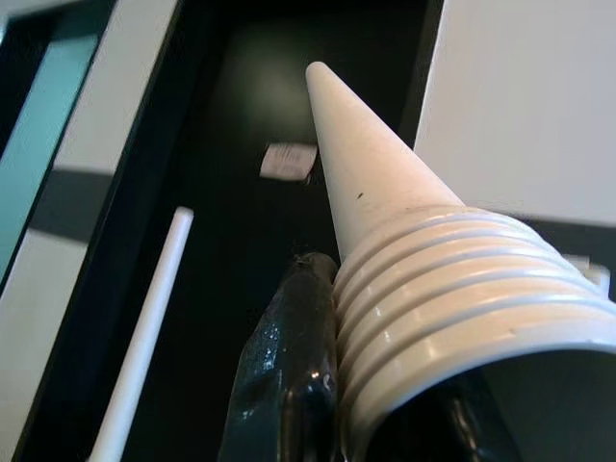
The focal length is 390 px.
**Point (437, 77) is how far from the camera?**
74.0 centimetres.

**What depth does the camera see point (135, 138) at?**
102.2 centimetres.

**Tell me: the loose threaded leg at (404, 242) or point (130, 162), which is nearer the camera?**
The loose threaded leg at (404, 242).

**Compute the depth of point (89, 296) in camera coordinates.**
100.8 centimetres.

**What's the range from the camera to point (406, 248)?**
6.6 centimetres.

**Estimate the camera's range to point (335, 331).**
6.7 centimetres.

